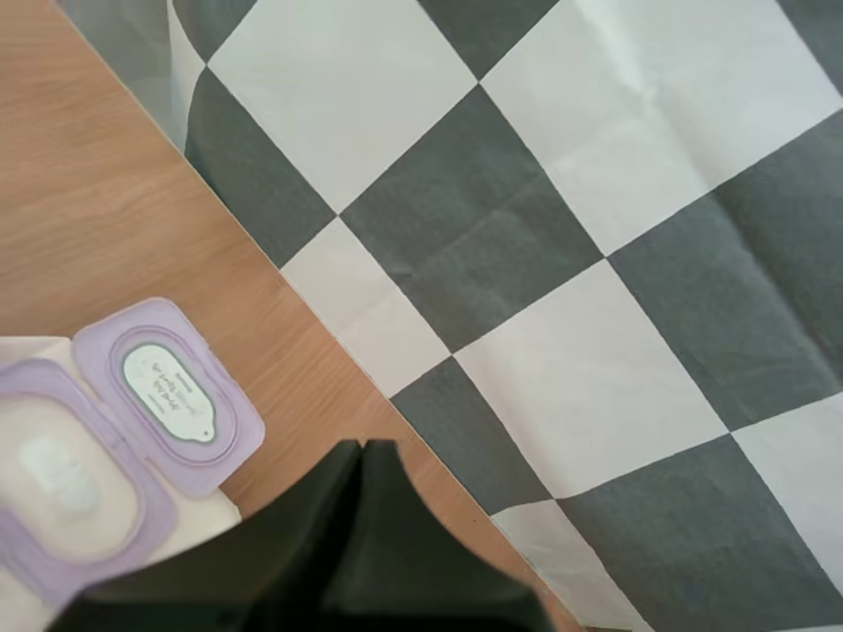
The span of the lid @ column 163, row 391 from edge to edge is 6.7 cm.
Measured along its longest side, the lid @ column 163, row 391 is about 10.9 cm.
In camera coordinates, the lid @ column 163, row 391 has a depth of 28.7 cm.
